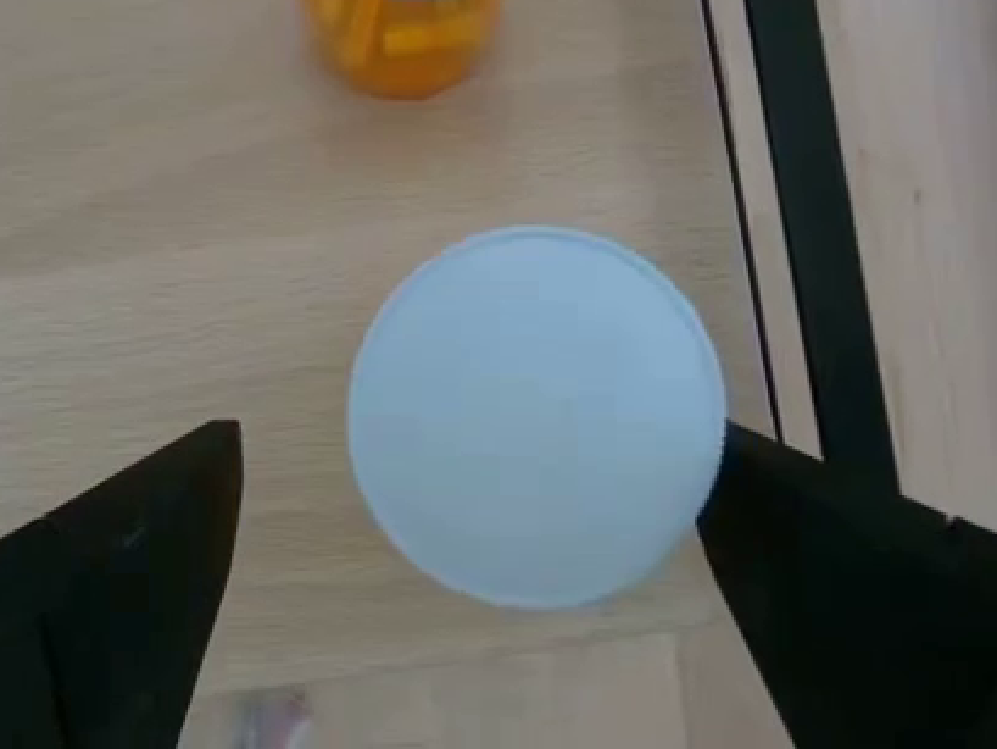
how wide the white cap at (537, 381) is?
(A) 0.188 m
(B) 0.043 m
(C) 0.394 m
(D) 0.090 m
B
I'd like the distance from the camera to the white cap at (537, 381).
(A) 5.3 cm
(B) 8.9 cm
B
